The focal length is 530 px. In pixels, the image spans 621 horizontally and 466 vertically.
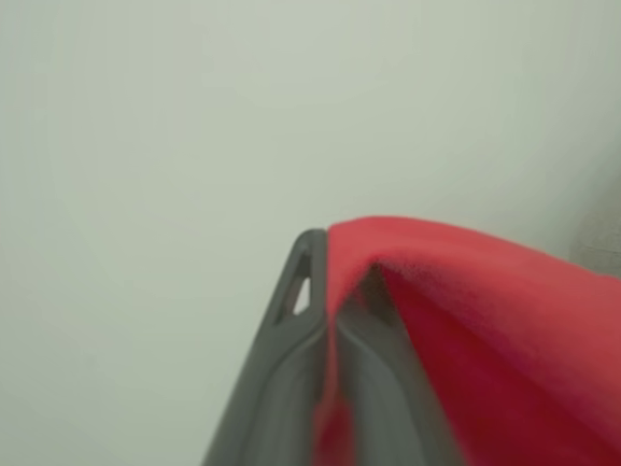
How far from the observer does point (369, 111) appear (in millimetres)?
736

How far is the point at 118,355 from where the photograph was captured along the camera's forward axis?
63.8cm

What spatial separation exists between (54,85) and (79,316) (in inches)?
10.26

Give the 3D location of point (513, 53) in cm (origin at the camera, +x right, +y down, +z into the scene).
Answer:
(33.8, -29.6, 82.8)

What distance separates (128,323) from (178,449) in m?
0.17

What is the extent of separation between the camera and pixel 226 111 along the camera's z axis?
2.162 ft

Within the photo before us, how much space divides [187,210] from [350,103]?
266mm

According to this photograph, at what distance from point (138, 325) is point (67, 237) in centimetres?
13.1

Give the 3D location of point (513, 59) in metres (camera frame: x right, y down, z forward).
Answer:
(0.338, -0.285, 0.830)

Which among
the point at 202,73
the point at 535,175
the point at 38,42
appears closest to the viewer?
the point at 38,42

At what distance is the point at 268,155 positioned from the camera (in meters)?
0.69

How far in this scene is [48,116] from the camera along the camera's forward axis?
1.908 ft

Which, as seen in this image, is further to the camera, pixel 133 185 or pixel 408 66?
pixel 408 66

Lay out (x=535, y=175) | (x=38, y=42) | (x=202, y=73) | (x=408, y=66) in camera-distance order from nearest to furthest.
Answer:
(x=38, y=42)
(x=202, y=73)
(x=408, y=66)
(x=535, y=175)

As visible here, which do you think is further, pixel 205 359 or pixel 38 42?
pixel 205 359

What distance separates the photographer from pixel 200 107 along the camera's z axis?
64.5 cm

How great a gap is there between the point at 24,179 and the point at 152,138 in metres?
0.14

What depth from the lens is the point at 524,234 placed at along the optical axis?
0.87m

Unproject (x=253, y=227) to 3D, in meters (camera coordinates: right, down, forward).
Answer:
(-0.072, -0.007, 0.688)

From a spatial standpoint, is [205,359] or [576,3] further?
[576,3]

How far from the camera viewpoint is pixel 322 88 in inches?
27.76

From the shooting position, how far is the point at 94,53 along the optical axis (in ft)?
1.94

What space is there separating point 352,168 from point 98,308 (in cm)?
36.5
